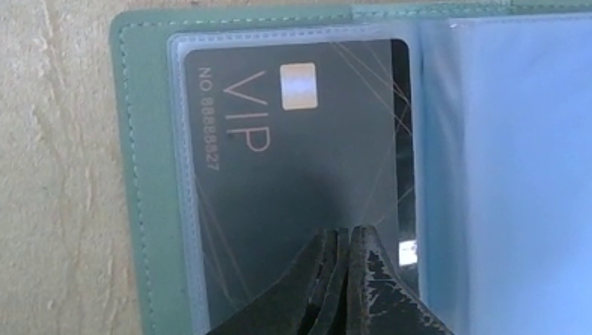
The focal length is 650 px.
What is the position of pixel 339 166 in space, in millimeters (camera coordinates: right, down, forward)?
(11, 0, 161)

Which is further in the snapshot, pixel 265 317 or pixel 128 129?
pixel 128 129

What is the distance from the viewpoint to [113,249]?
0.174 metres

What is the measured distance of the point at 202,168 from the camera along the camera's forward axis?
0.523 feet

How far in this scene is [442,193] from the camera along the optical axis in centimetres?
16.4

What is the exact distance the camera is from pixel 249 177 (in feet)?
0.527

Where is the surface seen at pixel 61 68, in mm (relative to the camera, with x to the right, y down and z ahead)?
(-56, -24, 165)

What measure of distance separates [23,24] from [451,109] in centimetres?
10.5

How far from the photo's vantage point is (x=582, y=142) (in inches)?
6.52

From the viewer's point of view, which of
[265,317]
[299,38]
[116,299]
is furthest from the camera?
[116,299]

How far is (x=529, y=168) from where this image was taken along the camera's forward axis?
0.165 metres

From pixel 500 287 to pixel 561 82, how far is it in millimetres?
57

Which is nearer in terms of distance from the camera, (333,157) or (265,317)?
(265,317)

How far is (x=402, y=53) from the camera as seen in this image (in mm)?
157

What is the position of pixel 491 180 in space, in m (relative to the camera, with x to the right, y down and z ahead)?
(0.051, 0.003, 0.165)

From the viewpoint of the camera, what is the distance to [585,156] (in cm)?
16.6

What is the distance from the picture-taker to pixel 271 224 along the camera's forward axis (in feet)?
0.535

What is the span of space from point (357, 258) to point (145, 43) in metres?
0.079

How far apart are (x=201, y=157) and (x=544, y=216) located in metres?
0.091

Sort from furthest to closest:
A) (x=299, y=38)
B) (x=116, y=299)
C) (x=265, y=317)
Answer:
(x=116, y=299)
(x=299, y=38)
(x=265, y=317)

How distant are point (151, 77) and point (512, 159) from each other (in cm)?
9.4

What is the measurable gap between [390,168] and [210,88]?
4.8 cm
